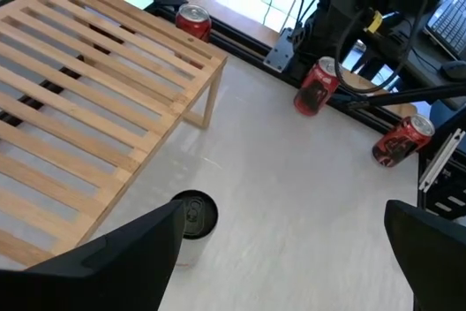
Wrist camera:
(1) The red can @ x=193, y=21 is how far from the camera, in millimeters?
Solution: 509 millimeters
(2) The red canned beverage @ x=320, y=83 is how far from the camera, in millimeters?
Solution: 570 millimeters
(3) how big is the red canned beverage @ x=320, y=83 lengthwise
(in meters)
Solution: 0.123 meters
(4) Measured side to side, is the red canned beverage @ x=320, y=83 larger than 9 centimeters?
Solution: No
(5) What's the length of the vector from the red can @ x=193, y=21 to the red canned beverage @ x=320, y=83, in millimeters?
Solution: 266 millimeters
